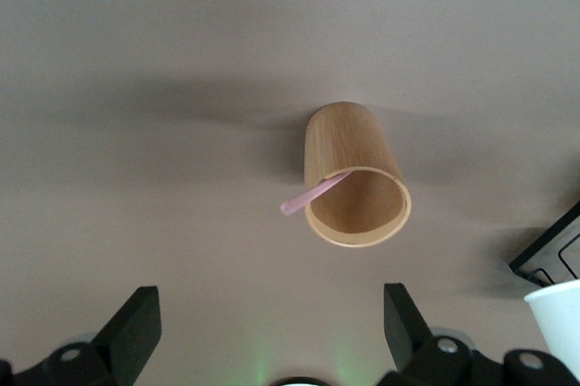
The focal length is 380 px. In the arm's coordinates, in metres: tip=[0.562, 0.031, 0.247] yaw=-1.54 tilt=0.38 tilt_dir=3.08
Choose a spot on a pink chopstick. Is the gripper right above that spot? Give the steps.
Pink chopstick: at (297, 203)
Spot straight below the gripper: (293, 94)
Gap right in the image ~ 0.009 m
Gap up in the image ~ -0.009 m
Image right, in the arm's axes = (cos(yaw), sin(yaw)) = (cos(-1.54), sin(-1.54)) = (0.031, -1.000)
Image up, in the arm's axes = (-sin(yaw), cos(yaw)) = (1.000, 0.031)
Move = gap right * image right + gap up * image up = 0.009 * (0.031, -1.000) + (-0.009) * (1.000, 0.031) = (-0.009, -0.009) m
Goal = tip + move = (0.562, 0.031) + (-0.009, -0.009) = (0.553, 0.022) m
Distance to move = sqrt((-0.009)**2 + (-0.009)**2) = 0.013 m
Lined up (within 0.02 m)? 0.013 < 0.02, so yes
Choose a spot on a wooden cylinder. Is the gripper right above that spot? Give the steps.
Wooden cylinder: at (362, 211)
Spot straight below the gripper: (293, 94)
Gap right in the image ~ 0.064 m
Gap up in the image ~ -0.080 m
Image right, in the arm's axes = (cos(yaw), sin(yaw)) = (cos(-1.54), sin(-1.54)) = (0.031, -1.000)
Image up, in the arm's axes = (-sin(yaw), cos(yaw)) = (1.000, 0.031)
Move = gap right * image right + gap up * image up = 0.064 * (0.031, -1.000) + (-0.080) * (1.000, 0.031) = (-0.078, -0.066) m
Goal = tip + move = (0.562, 0.031) + (-0.078, -0.066) = (0.484, -0.035) m
Distance to move = sqrt((-0.078)**2 + (-0.066)**2) = 0.102 m
Lined up (within 0.02 m)? 0.102 >= 0.02, so no
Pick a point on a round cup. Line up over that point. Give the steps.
Round cup: at (570, 311)
Spot straight below the gripper: (293, 94)
Gap right in the image ~ 0.269 m
Gap up in the image ~ -0.183 m
Image right, in the arm's axes = (cos(yaw), sin(yaw)) = (cos(-1.54), sin(-1.54)) = (0.031, -1.000)
Image up, in the arm's axes = (-sin(yaw), cos(yaw)) = (1.000, 0.031)
Move = gap right * image right + gap up * image up = 0.269 * (0.031, -1.000) + (-0.183) * (1.000, 0.031) = (-0.175, -0.275) m
Goal = tip + move = (0.562, 0.031) + (-0.175, -0.275) = (0.387, -0.244) m
Distance to move = sqrt((-0.175)**2 + (-0.275)**2) = 0.326 m
Lined up before moving (within 0.02 m)? 0.326 >= 0.02, so no
